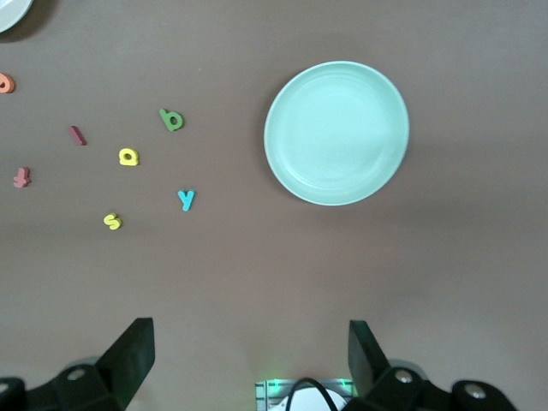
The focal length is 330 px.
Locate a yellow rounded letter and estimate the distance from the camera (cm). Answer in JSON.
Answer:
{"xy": [129, 157], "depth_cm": 48.8}

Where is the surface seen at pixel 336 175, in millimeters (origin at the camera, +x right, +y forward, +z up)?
(90, 499, 47)

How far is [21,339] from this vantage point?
24.13 inches

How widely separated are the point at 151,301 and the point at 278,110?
1.305 ft

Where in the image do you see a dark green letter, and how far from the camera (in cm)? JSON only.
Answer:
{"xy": [171, 119], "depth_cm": 46.8}

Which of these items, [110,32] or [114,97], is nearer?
[110,32]

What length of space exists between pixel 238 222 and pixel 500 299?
49.2 centimetres

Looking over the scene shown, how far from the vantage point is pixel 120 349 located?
0.396 ft

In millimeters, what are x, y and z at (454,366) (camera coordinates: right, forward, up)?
(355, 654, -319)

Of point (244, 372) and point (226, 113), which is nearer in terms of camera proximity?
point (226, 113)

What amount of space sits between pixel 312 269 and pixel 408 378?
0.47 meters

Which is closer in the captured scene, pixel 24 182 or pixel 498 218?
pixel 24 182

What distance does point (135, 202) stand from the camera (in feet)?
1.69

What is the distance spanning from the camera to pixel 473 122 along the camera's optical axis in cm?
47.8

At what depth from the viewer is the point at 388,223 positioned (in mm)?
535

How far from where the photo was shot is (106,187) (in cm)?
50.6

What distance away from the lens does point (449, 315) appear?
60.7 cm

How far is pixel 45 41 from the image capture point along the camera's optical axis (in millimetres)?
431

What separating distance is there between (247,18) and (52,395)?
1.459 feet

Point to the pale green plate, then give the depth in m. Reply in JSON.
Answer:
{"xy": [336, 132], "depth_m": 0.476}
